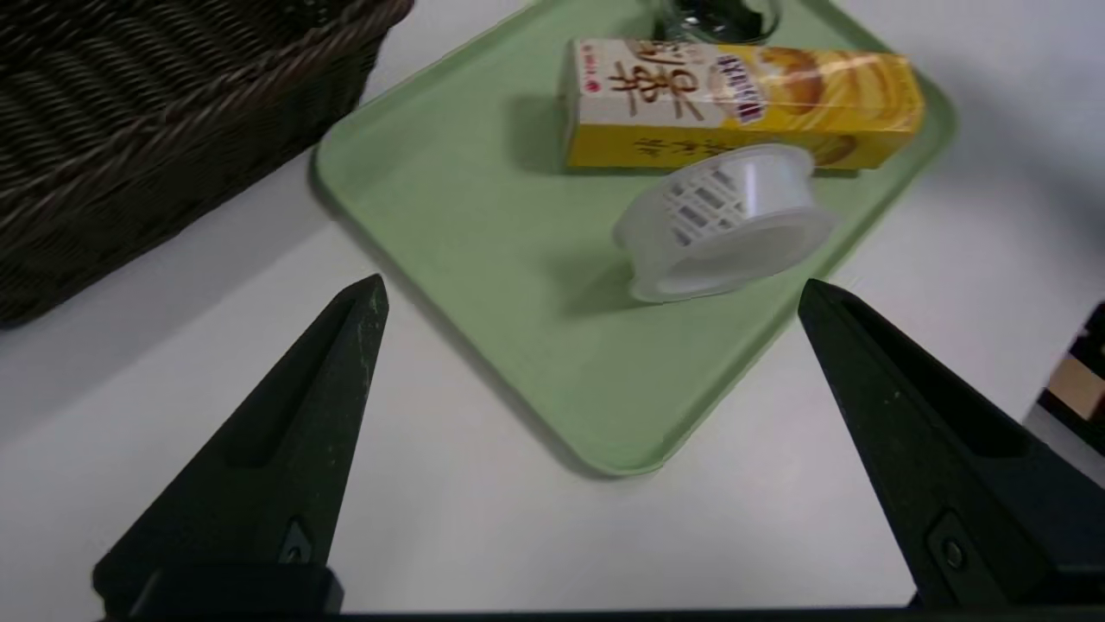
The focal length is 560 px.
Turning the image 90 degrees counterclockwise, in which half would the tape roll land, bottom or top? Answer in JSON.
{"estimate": "top"}

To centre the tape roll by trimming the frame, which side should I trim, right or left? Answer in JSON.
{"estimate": "left"}

